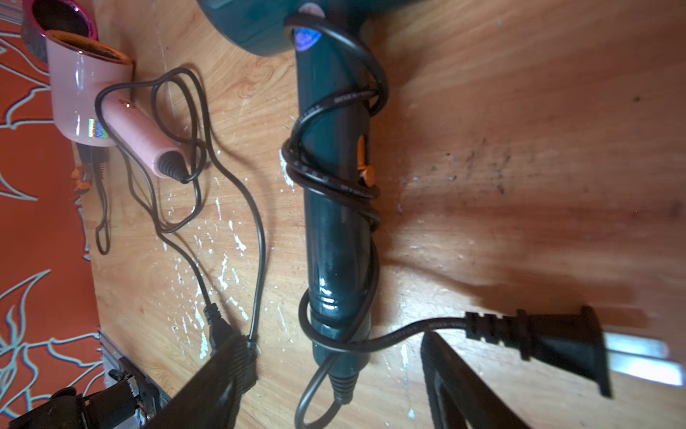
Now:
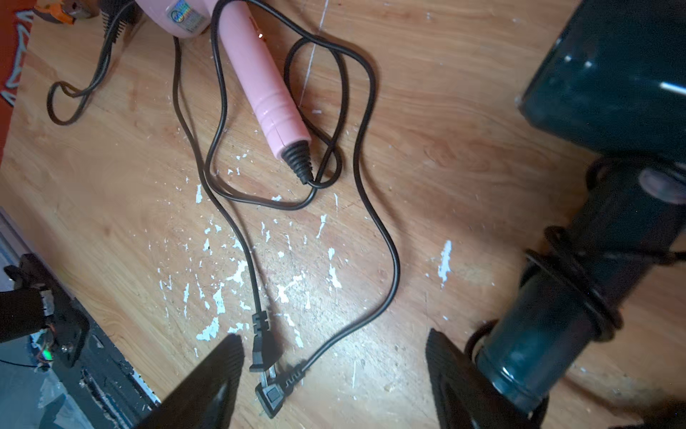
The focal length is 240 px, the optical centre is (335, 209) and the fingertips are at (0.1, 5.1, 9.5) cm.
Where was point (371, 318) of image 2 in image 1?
[267, 259]
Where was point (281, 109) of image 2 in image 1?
[144, 140]
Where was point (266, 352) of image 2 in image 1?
[217, 336]
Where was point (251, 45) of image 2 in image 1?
[121, 114]
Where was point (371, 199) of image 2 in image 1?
[225, 162]
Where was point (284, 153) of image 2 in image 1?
[160, 169]
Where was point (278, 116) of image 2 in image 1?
[145, 147]
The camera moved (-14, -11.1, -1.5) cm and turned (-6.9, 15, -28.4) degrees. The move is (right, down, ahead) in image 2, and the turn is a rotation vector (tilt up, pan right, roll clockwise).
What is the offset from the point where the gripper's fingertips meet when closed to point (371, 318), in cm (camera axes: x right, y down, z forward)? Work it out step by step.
In image 1: (267, 259)
Lens distortion: small
Without the rotation = (267, 259) rotated by (6.9, -15, 28.4) degrees = (184, 176)
Parallax in x = 184 - 371 = -187 px
Pixels from centre = 184 - 335 = -151 px
Depth = (focal length * move right - pixels from centre * move ahead) / parallax = (240 * (-14) - (-151) * (-1.5)) / (-187) = (-3360 - 226.5) / (-187) = -3586.5 / (-187) = 19.2 cm
Right of the camera ≈ 2.9 cm
Down from the camera ≈ 8.1 cm
From the fingertips = (right, down, depth) - fingertips = (2.9, 8.1, 19.2) - (0.1, 5.1, 9.5) = (2.8, 3.0, 9.7) cm
Between the fingers? no
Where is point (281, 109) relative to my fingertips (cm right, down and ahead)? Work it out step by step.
In image 1: (144, 140)
Lens distortion: small
Without the rotation = (144, 140) rotated by (6.9, -15, 28.4) degrees = (85, -52)
Parallax in x = 85 - 281 = -196 px
Pixels from centre = 85 - 335 = -250 px
Depth = (focal length * move right - pixels from centre * move ahead) / parallax = (240 * (-14) - (-250) * (-1.5)) / (-196) = (-3360 - 375) / (-196) = -3735 / (-196) = 19.1 cm
Right of the camera ≈ -4.3 cm
Down from the camera ≈ -7.4 cm
From the fingertips = (right, down, depth) - fingertips = (-4.3, -7.4, 19.1) - (0.1, 5.1, 9.5) = (-4.4, -12.5, 9.6) cm
Between the fingers? no
